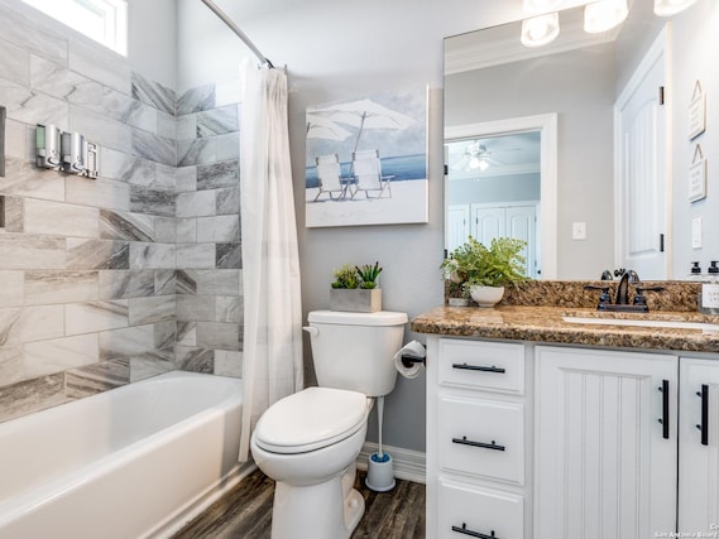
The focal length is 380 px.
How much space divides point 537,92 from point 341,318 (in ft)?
4.33

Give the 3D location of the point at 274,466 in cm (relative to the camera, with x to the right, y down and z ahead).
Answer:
(-28, 65, 125)

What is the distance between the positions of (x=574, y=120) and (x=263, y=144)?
1.40 metres

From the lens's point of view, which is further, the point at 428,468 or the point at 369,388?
the point at 369,388

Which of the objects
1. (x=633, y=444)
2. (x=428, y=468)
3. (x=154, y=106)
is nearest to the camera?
(x=633, y=444)

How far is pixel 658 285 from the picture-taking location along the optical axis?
1476mm

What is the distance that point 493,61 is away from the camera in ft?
5.64

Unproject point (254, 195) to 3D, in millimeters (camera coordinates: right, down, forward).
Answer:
(-513, -365, 1862)

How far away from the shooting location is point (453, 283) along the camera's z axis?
1.77 meters

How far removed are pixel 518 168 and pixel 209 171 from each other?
5.68 feet

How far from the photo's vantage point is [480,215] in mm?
1729

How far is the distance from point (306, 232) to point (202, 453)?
3.83ft

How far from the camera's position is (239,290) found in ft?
7.37

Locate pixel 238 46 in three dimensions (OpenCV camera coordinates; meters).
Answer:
(-0.73, -1.34, 2.28)

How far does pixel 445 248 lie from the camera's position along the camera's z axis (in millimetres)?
1810

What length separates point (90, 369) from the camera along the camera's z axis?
1.88 meters

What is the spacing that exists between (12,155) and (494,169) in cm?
204

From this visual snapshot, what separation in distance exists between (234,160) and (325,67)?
0.74 meters

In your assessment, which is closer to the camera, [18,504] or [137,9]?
[18,504]

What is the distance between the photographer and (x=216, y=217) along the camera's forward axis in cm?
229

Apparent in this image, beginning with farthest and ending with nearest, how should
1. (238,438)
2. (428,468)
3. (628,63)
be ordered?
(238,438)
(628,63)
(428,468)

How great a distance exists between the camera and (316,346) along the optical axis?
182 centimetres

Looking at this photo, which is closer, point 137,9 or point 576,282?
point 576,282
